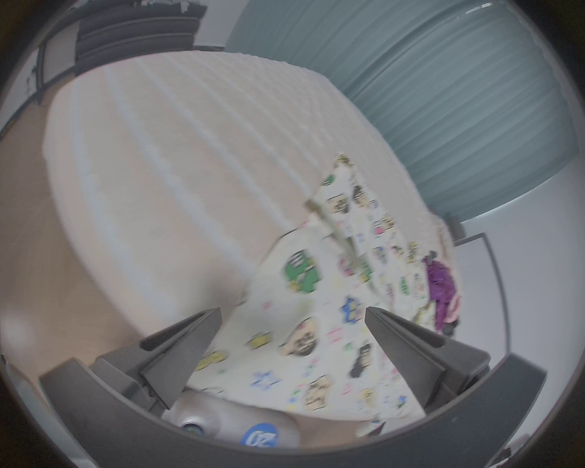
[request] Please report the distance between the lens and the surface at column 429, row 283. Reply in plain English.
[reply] The depth is 45.9 cm.
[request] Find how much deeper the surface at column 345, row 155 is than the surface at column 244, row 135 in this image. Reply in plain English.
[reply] Looks like 16.9 cm.
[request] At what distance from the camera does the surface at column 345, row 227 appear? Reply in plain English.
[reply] 25.3 cm.
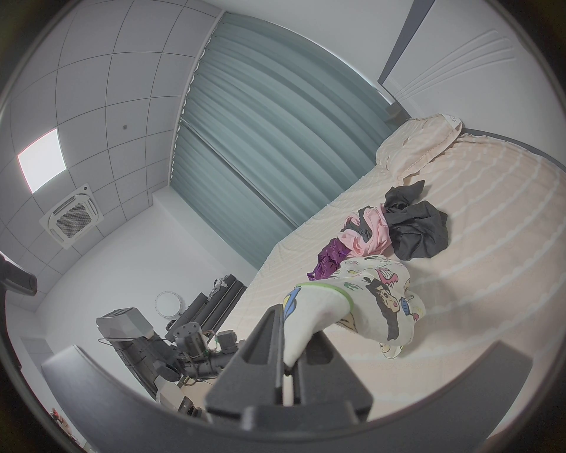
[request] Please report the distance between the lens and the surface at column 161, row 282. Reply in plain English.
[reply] The depth is 228.2 cm.
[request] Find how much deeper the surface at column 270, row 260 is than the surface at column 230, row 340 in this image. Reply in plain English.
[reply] Looks like 135.1 cm.
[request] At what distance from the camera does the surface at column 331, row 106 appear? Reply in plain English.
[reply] 115.8 cm.
